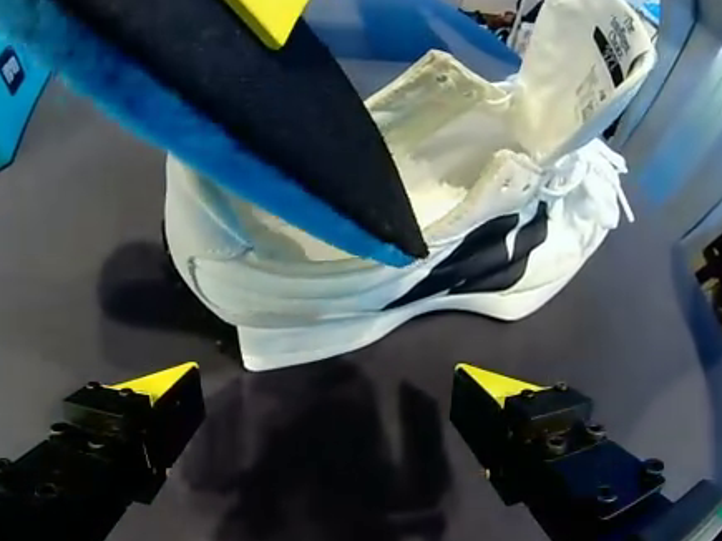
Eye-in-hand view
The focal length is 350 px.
> Give the depth of the sneaker at pixel column 463, row 211 relative to the camera. Report lengths in mm. Tell me briefly.
114 millimetres from the camera.
> what's the gap in depth from point column 495, row 88 to point column 462, row 0
Report lengths in mm. Tell me briefly.
Around 1740 millimetres deeper.
> I'd like to know the distance between point column 55, row 115 and the sneaker at pixel column 463, row 211. Report lengths in mm. Tell me briefly.
They're about 431 millimetres apart.
> Which is nearer to the camera, would you say: point column 377, row 37 or point column 536, row 206? Tell me briefly.
point column 536, row 206
> Tell me: point column 254, row 422 or point column 55, row 115, which is nearer the camera? Tell me briefly.
Point column 254, row 422, it seems.
> the depth at point column 460, row 458? Report lengths in mm. Tell me briefly.
Estimated at 166 millimetres.
